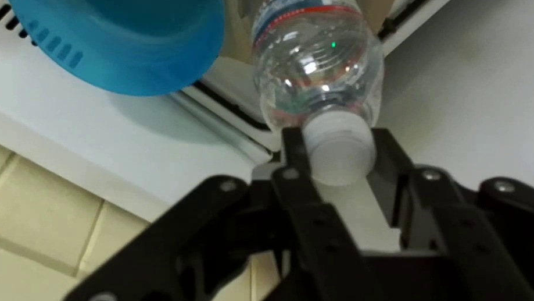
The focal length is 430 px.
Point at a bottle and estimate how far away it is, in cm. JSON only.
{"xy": [319, 69], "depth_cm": 17.8}
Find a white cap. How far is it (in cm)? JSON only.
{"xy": [337, 133], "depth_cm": 15.2}
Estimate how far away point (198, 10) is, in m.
0.278
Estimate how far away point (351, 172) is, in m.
0.157
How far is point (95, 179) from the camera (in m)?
0.358
